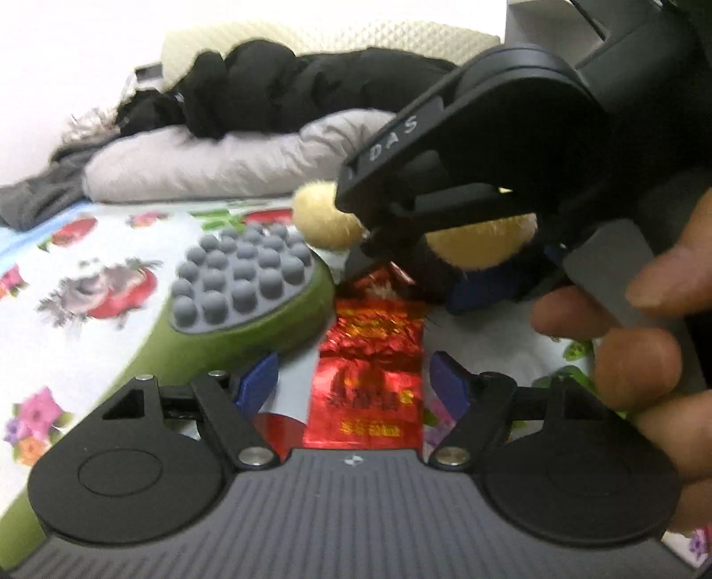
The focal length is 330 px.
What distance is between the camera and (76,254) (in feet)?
0.813

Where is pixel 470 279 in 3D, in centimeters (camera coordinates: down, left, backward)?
(0.0, -6.2, -17.3)

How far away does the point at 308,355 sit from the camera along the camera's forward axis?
18.2 cm

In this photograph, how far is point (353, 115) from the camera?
37.9 cm

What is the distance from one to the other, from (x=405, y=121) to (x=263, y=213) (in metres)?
0.266

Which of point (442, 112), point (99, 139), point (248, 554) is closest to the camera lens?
point (248, 554)

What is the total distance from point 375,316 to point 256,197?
261 millimetres

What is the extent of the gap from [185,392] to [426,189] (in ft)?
0.330

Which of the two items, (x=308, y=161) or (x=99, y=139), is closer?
(x=308, y=161)

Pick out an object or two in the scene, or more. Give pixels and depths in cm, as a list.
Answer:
- red foil packet [369, 356]: 16.6 cm
- grey pillow [213, 165]: 37.2 cm

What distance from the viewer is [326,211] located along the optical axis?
0.194 m

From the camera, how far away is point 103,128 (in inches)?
43.49

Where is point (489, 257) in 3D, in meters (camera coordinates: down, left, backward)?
(-0.010, -0.058, -0.137)

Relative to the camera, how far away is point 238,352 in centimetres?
15.1

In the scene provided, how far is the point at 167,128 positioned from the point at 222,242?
47.4 cm

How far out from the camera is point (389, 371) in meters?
0.162

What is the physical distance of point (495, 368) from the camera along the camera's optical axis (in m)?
0.178

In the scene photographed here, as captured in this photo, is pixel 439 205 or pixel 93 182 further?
pixel 93 182
